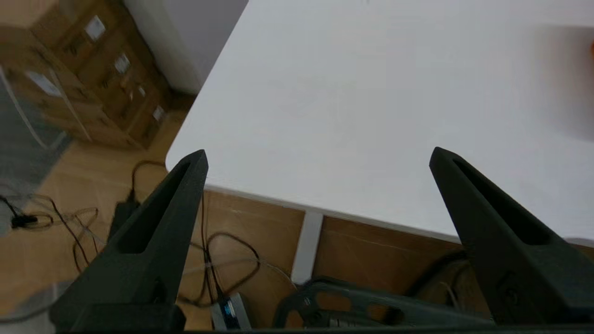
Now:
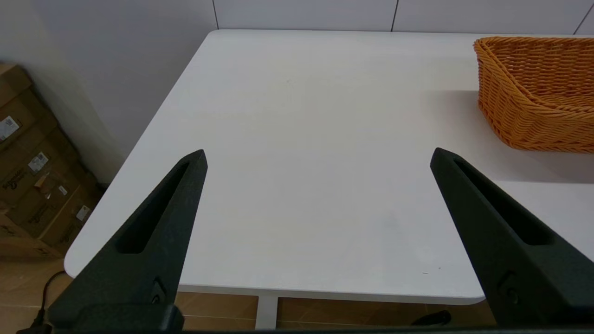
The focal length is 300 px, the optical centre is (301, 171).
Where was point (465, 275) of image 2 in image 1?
hidden
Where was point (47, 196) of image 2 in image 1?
[130, 96]
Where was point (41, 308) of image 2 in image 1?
[132, 188]
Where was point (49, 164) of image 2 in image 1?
[130, 66]
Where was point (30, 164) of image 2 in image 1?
[116, 65]
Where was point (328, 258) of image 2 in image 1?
[383, 195]
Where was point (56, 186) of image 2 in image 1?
[136, 87]
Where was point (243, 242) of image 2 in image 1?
[308, 169]
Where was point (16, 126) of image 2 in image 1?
[103, 27]
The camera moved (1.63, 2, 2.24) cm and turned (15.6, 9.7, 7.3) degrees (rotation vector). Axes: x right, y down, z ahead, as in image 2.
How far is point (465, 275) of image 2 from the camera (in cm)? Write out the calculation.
Same point in image 1: hidden, so can't triangulate
Estimated depth: about 28.7 cm
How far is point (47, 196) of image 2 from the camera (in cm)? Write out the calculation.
Same point in image 1: (130, 96)
Lens distortion: small
With the camera's turn undone = (130, 96) rotated by (-15.6, -9.7, -7.3) degrees = (56, 203)
Shift in x = 56 - 47 = 9 px, too small to triangulate
Estimated depth: about 101.1 cm
